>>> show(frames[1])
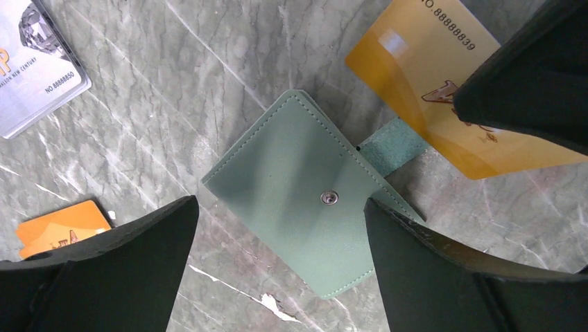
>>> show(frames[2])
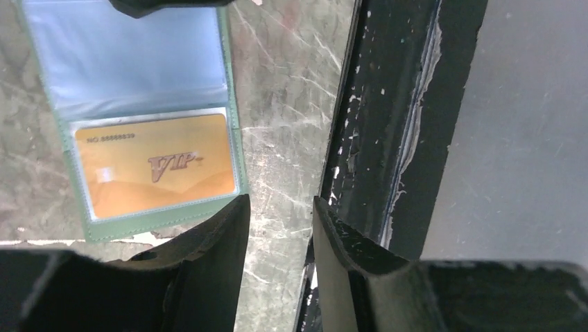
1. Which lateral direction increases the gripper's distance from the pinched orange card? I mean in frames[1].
Left
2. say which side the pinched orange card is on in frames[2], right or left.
Left
